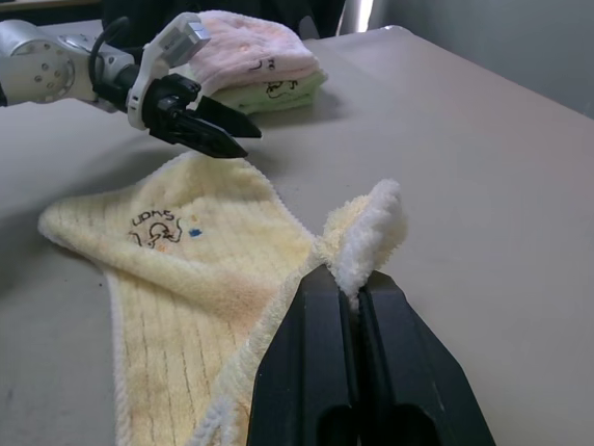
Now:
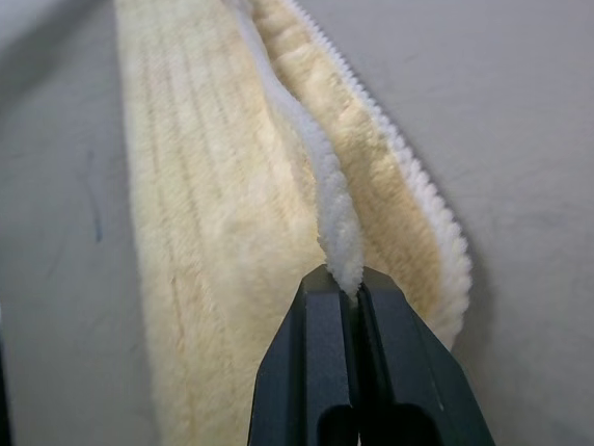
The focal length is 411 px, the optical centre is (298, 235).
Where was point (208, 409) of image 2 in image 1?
out of view
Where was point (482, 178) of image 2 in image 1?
out of view
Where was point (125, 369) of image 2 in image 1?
out of view
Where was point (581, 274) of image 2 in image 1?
out of view
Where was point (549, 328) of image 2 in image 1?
out of view
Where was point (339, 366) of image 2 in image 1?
on the gripper
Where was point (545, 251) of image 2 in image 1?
out of view
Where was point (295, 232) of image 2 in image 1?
out of view
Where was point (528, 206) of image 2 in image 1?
out of view
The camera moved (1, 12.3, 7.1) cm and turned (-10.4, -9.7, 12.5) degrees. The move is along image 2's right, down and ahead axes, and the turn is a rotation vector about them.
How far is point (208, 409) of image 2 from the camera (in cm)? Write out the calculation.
Same point in image 1: out of view, so can't triangulate
Depth ~ 10.9 cm
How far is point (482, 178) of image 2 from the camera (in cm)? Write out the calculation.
Same point in image 1: out of view, so can't triangulate
Depth ~ 15.2 cm
